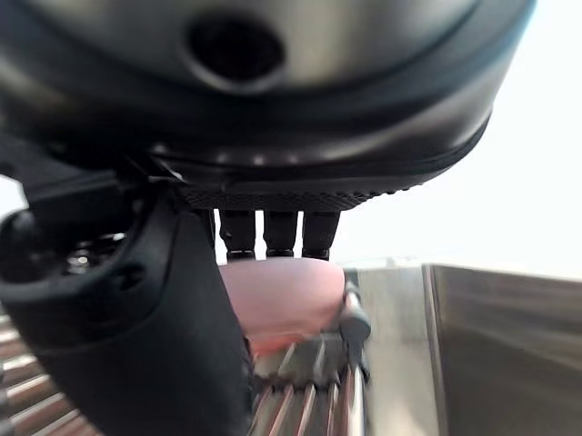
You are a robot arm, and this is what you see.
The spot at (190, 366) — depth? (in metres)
Around 0.065 metres.

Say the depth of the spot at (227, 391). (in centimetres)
Its depth is about 7.7 centimetres.

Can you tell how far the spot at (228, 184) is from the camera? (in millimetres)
That's 65 millimetres.

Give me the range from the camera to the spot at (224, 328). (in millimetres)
Looks like 76 millimetres.

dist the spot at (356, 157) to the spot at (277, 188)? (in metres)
~0.021 metres

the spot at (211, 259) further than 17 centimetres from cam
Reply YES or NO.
NO.

